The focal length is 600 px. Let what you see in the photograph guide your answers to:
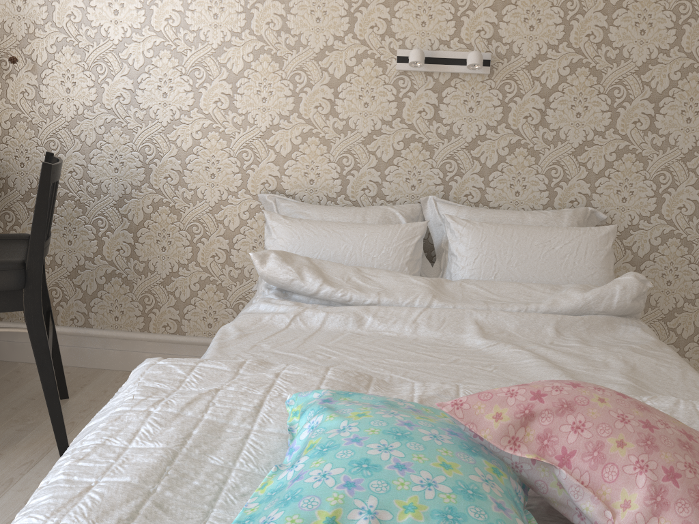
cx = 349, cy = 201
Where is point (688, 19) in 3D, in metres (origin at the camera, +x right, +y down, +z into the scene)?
(1.15, -0.62, 2.04)

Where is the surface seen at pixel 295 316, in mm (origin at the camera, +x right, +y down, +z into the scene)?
(-139, 295, 1545)

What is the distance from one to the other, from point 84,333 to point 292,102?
47.5 inches

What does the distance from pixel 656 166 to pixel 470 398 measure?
167cm

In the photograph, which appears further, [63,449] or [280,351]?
[63,449]

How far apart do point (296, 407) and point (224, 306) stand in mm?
1478

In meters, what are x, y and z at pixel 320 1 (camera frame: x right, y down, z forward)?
(-0.10, -0.71, 2.13)

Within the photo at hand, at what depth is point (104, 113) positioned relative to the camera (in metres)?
2.24

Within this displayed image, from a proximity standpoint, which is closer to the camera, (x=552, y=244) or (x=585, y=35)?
(x=552, y=244)

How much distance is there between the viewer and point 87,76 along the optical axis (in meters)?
2.23

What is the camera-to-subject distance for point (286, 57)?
216 cm

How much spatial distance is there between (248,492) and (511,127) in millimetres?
1630

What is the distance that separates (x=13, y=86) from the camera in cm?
226

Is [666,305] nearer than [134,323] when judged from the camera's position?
Yes

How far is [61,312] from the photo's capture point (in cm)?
236

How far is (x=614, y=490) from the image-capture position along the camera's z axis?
67 cm

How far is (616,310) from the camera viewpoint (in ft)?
5.31

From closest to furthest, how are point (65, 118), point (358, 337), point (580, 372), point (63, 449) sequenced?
1. point (580, 372)
2. point (358, 337)
3. point (63, 449)
4. point (65, 118)

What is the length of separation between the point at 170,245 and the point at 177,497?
158 centimetres

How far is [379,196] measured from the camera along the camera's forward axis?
2198mm

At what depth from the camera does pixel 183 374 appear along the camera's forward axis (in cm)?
108

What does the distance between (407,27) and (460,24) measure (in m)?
0.18

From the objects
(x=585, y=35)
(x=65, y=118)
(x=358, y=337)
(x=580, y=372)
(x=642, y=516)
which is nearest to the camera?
(x=642, y=516)
